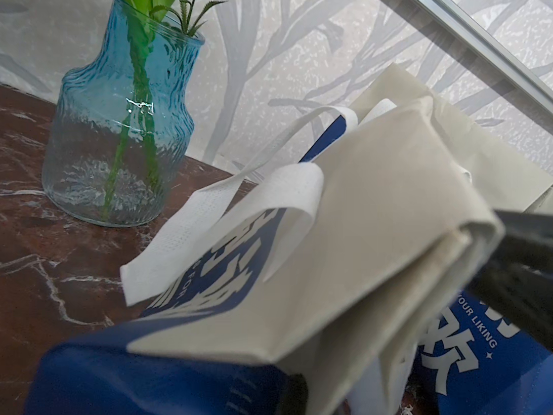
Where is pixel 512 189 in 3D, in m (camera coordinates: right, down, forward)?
(0.184, -0.013, 0.247)

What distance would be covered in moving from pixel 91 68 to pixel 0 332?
21.6 cm

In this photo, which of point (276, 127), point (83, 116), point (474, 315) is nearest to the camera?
point (83, 116)

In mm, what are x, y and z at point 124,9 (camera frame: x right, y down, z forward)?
(-128, -158, 300)

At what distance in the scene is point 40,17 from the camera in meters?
0.486

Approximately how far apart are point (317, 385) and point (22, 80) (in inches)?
24.13

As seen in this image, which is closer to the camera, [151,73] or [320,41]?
[151,73]

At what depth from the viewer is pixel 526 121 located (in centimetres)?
68.3

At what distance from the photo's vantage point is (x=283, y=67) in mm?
564

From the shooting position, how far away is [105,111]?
32.1 cm

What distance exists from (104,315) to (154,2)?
0.262 m

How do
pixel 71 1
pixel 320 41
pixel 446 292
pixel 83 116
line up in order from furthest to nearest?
pixel 320 41 > pixel 71 1 > pixel 83 116 > pixel 446 292

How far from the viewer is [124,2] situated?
0.297 m

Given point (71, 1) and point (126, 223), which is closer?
point (126, 223)

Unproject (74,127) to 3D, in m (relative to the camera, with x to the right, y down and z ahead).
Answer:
(-0.181, -0.068, 0.327)

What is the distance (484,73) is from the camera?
617 mm

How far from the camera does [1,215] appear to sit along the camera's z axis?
1.059 ft

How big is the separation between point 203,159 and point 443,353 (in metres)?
0.467

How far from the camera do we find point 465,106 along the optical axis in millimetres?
647

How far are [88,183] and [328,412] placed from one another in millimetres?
344

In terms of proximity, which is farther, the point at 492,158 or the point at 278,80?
the point at 278,80

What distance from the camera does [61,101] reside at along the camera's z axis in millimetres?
328

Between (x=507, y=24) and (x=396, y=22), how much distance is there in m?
0.219
